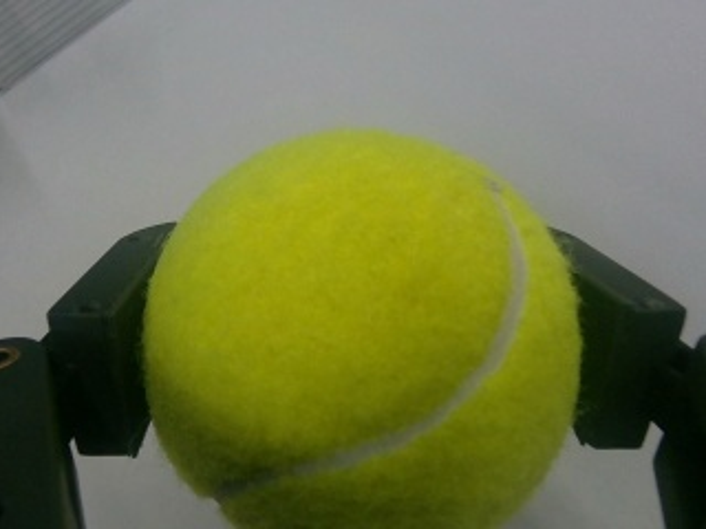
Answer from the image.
camera range to pixel 541,89 = 20.3 centimeters
pixel 546,175 camera range = 18.6 centimeters
pixel 261,54 observed depth = 23.8 centimeters
camera distance difference pixel 43,120 vs pixel 146,208 = 3.6 centimeters
pixel 610,455 range from camera = 14.5 centimeters
pixel 122,137 range from camera = 22.8 centimeters
